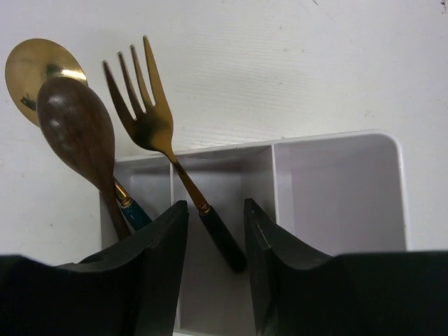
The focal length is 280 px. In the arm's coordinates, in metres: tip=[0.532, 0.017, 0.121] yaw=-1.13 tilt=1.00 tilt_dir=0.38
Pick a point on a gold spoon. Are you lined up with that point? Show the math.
Gold spoon: pixel (24, 66)
Going straight down, the gripper lands at: (211, 204)
Error right in the image ≈ -0.090 m
Error up in the image ≈ 0.067 m
Image right, in the arm's axes = (cos(yaw), sin(yaw)) = (cos(-1.13), sin(-1.13)) = (0.427, -0.904)
Image up, in the arm's axes = (-sin(yaw), cos(yaw)) = (0.904, 0.427)
Move = error right × image right + error up × image up = -0.090 × (0.427, -0.904) + 0.067 × (0.904, 0.427) = (0.022, 0.110) m
Goal = tip + move = (0.532, 0.017) + (0.022, 0.110) = (0.554, 0.127) m
Length of the move = √(0.022² + 0.110²) = 0.112 m
Lined up (within 0.02 m)? 0.112 ≥ 0.02, so no
